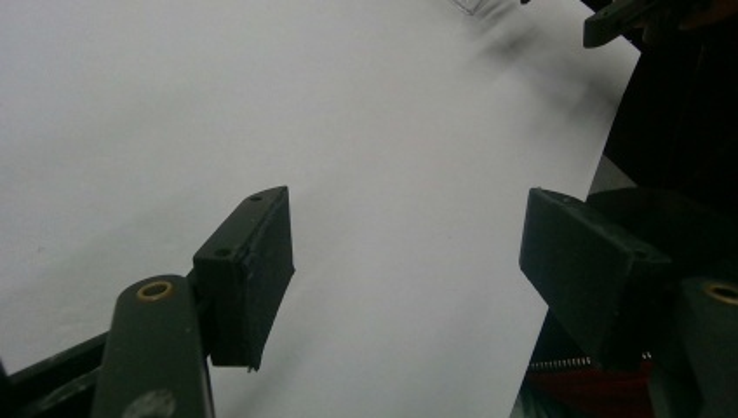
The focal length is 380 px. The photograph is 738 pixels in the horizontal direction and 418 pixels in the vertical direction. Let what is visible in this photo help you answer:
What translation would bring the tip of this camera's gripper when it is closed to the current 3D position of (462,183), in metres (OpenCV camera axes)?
(0.048, -0.018, 0.123)

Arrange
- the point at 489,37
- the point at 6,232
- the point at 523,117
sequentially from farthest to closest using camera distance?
1. the point at 489,37
2. the point at 523,117
3. the point at 6,232

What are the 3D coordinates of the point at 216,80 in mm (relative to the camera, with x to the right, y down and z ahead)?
(-80, -68, 198)

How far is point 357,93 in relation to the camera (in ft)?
0.78

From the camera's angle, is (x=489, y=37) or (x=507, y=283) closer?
(x=507, y=283)

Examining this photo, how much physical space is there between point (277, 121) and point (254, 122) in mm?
12

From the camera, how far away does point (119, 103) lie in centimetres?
17.0

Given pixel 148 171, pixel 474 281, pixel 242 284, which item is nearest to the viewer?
pixel 242 284

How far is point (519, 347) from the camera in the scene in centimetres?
19.4

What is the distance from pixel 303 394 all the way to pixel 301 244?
0.204 ft

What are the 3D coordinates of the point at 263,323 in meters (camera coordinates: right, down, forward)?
(-0.023, 0.024, 0.081)

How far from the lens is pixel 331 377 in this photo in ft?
0.49

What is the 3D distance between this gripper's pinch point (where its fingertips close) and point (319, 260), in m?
0.07

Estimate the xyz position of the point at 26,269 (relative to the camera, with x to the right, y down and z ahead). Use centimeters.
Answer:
(-11.7, 2.0, 12.8)

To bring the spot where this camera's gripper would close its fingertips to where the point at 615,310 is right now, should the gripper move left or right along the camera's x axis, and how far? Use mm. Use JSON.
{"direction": "right", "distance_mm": 39}

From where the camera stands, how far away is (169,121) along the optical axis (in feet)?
0.58

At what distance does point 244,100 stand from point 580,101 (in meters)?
0.30

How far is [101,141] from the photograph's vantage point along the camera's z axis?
0.16m

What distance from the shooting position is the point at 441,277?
0.20 m

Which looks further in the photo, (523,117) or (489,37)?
(489,37)

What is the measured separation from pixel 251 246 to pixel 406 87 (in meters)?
0.21

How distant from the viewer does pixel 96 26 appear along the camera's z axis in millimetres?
185

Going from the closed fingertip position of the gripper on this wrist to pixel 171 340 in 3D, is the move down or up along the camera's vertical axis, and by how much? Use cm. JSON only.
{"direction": "down", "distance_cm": 1.7}

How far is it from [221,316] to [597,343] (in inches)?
2.99

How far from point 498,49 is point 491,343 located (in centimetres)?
26.2

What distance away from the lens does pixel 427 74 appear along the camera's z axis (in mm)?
275

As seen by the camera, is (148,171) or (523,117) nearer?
(148,171)
